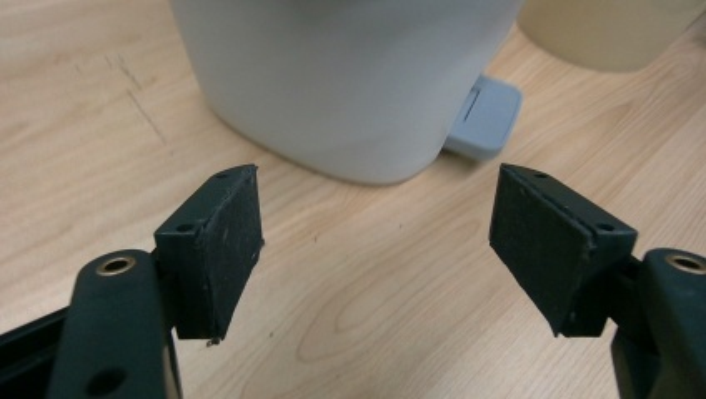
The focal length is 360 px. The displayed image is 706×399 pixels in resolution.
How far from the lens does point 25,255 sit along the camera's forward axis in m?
0.182

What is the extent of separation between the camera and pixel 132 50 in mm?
282

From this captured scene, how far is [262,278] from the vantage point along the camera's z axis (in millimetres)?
186

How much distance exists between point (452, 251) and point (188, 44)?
0.196m

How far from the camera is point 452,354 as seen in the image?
17.3cm

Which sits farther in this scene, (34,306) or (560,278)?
(34,306)

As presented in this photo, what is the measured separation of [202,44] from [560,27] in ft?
0.963

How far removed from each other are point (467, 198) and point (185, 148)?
0.182 meters

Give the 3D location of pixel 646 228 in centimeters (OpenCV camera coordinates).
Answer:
(18.6, 1.8, 22.7)

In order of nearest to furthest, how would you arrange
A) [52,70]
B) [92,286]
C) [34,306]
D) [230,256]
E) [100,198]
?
[92,286]
[230,256]
[34,306]
[100,198]
[52,70]

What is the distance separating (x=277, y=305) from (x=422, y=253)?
8.3 centimetres

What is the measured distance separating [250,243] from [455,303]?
5.05 inches

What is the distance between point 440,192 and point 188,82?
199mm

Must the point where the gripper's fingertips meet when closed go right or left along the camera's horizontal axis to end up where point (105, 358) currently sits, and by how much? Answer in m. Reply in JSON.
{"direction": "left", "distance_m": 0.045}

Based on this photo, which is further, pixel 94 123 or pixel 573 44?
pixel 573 44

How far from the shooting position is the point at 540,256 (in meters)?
0.086

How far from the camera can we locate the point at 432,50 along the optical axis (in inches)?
5.75

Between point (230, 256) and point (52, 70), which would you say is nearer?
point (230, 256)

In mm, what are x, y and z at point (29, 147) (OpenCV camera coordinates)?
(-200, -33, 221)

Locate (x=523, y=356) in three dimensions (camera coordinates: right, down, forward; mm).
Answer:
(84, 78, 177)

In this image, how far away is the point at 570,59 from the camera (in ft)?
1.057

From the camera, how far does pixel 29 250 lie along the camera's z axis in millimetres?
184

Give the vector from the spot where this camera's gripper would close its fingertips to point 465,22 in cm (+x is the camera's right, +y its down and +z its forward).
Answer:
(3.3, -7.0, 2.6)

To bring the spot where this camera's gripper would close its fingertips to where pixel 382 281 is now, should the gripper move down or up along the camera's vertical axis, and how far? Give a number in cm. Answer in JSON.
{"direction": "down", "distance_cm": 4.1}

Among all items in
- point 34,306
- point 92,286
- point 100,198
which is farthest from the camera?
point 100,198

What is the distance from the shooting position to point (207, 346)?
165mm

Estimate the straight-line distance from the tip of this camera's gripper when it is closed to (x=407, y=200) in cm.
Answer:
11.4
